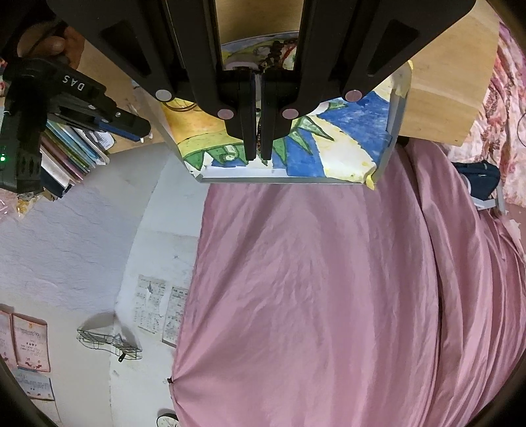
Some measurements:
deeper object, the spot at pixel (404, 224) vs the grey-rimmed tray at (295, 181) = the spot at pixel (404, 224)
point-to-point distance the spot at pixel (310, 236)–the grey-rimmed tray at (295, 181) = 16.9 inches
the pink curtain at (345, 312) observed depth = 23.1 inches
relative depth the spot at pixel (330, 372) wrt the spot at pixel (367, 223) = -10.4 inches
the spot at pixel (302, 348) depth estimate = 21.1 inches
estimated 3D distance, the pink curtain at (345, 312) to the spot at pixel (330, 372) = 9.0 inches
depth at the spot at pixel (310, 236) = 29.2 inches
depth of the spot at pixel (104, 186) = 30.5 inches
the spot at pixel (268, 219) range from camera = 31.4 inches
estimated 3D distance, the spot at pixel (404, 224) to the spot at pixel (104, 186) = 52.8 inches
